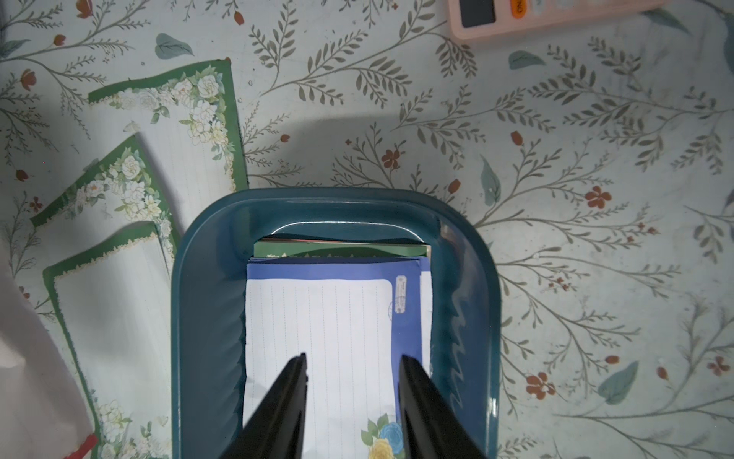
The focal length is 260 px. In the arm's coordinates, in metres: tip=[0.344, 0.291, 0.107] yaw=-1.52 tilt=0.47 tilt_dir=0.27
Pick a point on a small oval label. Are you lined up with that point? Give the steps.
Small oval label: at (400, 293)
Going straight down, the gripper lands at: (370, 305)
Gap right in the image ≈ 0.019 m
Gap up in the image ≈ 0.007 m
Image right, in the arm's axes = (cos(yaw), sin(yaw)) = (cos(-1.52), sin(-1.52)) = (0.051, -0.999)
Image up, in the arm's axes = (-sin(yaw), cos(yaw)) = (0.999, 0.051)
Move = gap right * image right + gap up * image up = 0.019 * (0.051, -0.999) + 0.007 * (0.999, 0.051) = (0.008, -0.019) m
Goal = tip + move = (0.344, 0.291) + (0.008, -0.019) = (0.352, 0.272) m
Length of the move = sqrt(0.008^2 + (-0.019)^2) = 0.021 m
Lined up (within 0.02 m)? 0.021 >= 0.02, so no
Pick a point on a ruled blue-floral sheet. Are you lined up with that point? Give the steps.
Ruled blue-floral sheet: at (318, 337)
Going straight down, the gripper lands at: (370, 305)
Gap right in the image ≈ -0.036 m
Gap up in the image ≈ -0.022 m
Image right, in the arm's axes = (cos(yaw), sin(yaw)) = (cos(-1.52), sin(-1.52)) = (0.051, -0.999)
Image up, in the arm's axes = (-sin(yaw), cos(yaw)) = (0.999, 0.051)
Move = gap right * image right + gap up * image up = -0.036 * (0.051, -0.999) + (-0.022) * (0.999, 0.051) = (-0.024, 0.035) m
Goal = tip + move = (0.344, 0.291) + (-0.024, 0.035) = (0.320, 0.326) m
Length of the move = sqrt((-0.024)^2 + 0.035^2) = 0.042 m
Lined up (within 0.02 m)? 0.042 >= 0.02, so no
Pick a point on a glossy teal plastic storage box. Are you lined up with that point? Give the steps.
Glossy teal plastic storage box: at (207, 318)
Going straight down, the gripper lands at: (370, 305)
Gap right in the image ≈ -0.093 m
Gap up in the image ≈ -0.001 m
Image right, in the arm's axes = (cos(yaw), sin(yaw)) = (cos(-1.52), sin(-1.52)) = (0.051, -0.999)
Image up, in the arm's axes = (-sin(yaw), cos(yaw)) = (0.999, 0.051)
Move = gap right * image right + gap up * image up = -0.093 * (0.051, -0.999) + (-0.001) * (0.999, 0.051) = (-0.006, 0.093) m
Goal = tip + move = (0.344, 0.291) + (-0.006, 0.093) = (0.338, 0.384) m
Length of the move = sqrt((-0.006)^2 + 0.093^2) = 0.093 m
Lined up (within 0.02 m)? 0.093 >= 0.02, so no
